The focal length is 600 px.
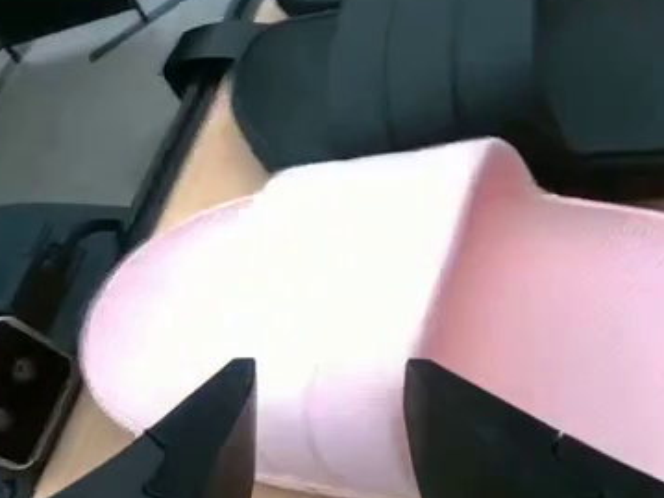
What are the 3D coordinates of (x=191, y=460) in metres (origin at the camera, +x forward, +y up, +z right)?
(0.064, -0.023, -0.016)

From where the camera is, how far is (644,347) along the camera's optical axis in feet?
0.495

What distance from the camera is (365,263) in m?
0.147

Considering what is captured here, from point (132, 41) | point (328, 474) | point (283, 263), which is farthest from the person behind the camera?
point (132, 41)

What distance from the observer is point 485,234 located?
0.513 feet

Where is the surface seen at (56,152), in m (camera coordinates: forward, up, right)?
(1.682, 0.279, -0.799)

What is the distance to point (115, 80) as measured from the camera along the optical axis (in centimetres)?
178.1

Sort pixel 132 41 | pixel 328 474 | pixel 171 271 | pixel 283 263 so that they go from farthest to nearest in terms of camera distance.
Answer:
pixel 132 41
pixel 171 271
pixel 283 263
pixel 328 474

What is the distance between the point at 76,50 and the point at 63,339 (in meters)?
1.998

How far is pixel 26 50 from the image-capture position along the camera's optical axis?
6.691 feet

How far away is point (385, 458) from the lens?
0.124m

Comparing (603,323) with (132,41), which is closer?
(603,323)

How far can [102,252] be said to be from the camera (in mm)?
243

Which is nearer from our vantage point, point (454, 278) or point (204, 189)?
point (454, 278)

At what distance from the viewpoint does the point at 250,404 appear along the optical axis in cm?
8.6

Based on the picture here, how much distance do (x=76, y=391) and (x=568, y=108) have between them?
0.190 m

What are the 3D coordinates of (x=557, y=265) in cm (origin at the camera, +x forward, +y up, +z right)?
(16.1, -0.5, 5.8)

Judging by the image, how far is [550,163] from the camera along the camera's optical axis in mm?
185

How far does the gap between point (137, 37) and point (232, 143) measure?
1809mm

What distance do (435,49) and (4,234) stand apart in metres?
0.502

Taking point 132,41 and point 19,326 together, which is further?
point 132,41

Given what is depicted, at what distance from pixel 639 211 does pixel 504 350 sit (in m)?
0.055

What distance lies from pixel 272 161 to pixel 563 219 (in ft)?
0.319
